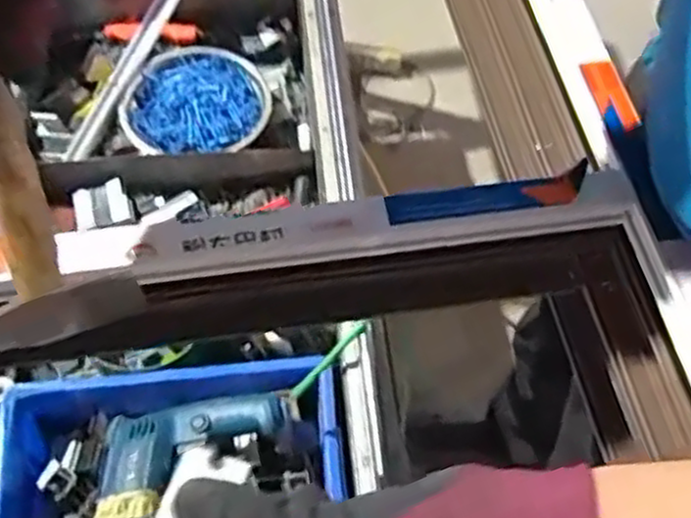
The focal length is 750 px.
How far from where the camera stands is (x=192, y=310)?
47.9 cm

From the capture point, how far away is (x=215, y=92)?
109.4cm

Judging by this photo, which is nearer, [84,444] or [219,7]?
[84,444]

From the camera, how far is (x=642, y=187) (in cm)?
46.5

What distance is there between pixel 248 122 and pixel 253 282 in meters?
0.62

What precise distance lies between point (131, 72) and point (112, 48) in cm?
13.1

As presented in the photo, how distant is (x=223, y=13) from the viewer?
1.24 meters

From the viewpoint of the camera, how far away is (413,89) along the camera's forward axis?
184.7 cm

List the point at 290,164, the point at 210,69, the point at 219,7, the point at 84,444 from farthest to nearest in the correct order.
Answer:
the point at 219,7
the point at 210,69
the point at 290,164
the point at 84,444

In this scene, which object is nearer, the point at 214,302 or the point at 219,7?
the point at 214,302

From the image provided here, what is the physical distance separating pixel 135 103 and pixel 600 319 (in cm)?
77.8

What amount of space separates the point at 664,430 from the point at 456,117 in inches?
56.74

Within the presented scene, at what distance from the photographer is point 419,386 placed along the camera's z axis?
1313mm

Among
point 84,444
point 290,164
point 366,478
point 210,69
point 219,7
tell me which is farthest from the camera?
point 219,7

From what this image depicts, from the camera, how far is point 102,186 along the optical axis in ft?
3.31

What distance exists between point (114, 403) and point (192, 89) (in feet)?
1.60

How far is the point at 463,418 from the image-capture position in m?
1.30

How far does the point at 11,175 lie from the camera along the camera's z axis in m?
0.36

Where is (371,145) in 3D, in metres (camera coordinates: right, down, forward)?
(0.063, -0.265, 1.762)

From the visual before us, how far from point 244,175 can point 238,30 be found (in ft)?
1.11

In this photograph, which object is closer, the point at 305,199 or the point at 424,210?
the point at 424,210

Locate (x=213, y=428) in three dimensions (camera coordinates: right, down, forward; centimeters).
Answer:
(-13.2, 17.0, 74.2)

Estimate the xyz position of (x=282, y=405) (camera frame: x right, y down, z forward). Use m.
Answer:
(-0.064, 0.152, 0.764)
